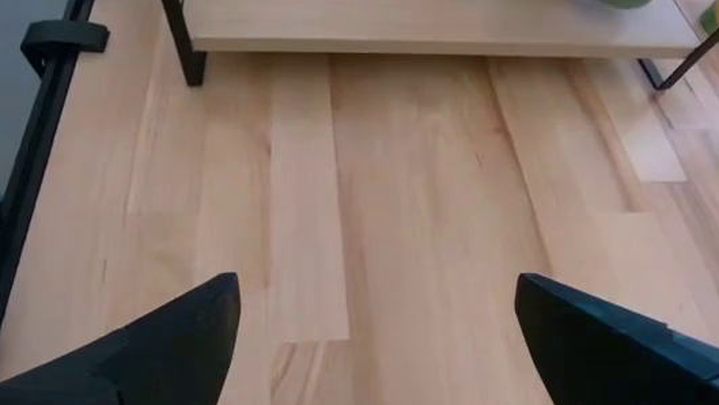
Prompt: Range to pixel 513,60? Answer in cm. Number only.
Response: 39.5

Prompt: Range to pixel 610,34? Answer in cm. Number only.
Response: 35.7

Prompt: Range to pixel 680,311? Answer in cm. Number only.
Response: 29.2

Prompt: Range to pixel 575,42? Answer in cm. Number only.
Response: 34.8

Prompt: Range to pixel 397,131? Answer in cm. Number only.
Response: 33.8

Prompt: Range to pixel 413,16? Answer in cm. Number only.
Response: 34.1

